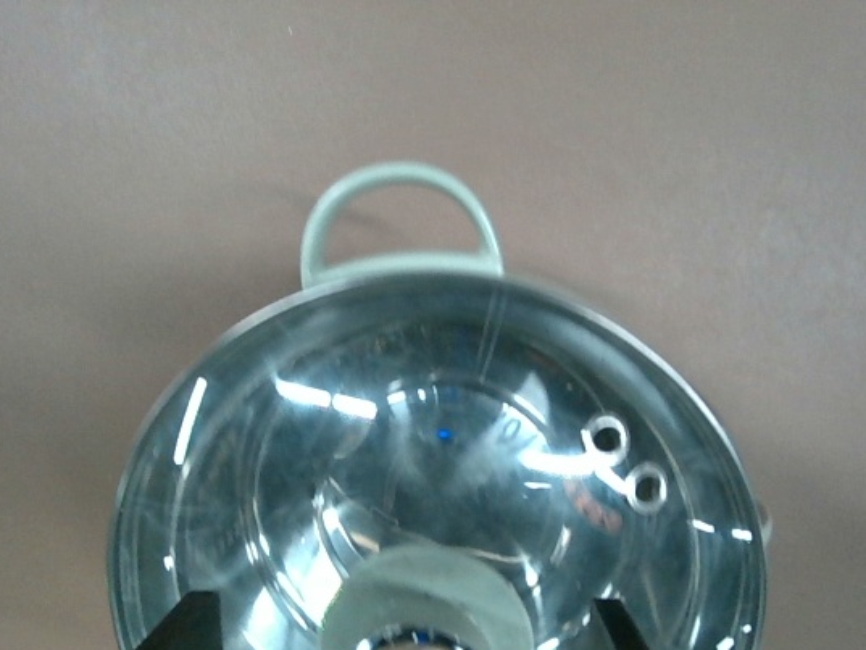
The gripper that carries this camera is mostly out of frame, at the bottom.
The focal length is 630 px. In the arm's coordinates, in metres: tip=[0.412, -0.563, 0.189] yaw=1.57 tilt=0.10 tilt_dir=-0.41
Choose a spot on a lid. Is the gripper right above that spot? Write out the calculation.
Lid: at (420, 460)
Where the gripper would land: (414, 583)
Gap right in the image ≈ -0.006 m
Gap up in the image ≈ 0.008 m
Image right, in the arm's axes = (cos(yaw), sin(yaw)) = (cos(1.57), sin(1.57)) = (0.001, 1.000)
Image up, in the arm's axes = (-sin(yaw), cos(yaw)) = (-1.000, 0.001)
Move = gap right × image right + gap up × image up = -0.006 × (0.001, 1.000) + 0.008 × (-1.000, 0.001) = (-0.008, -0.006) m
New position = tip + move = (0.412, -0.563) + (-0.008, -0.006) = (0.404, -0.569) m
Length of the move = √((-0.008)² + (-0.006)²) = 0.010 m
Lined up (within 0.02 m)? 0.010 < 0.02, so yes
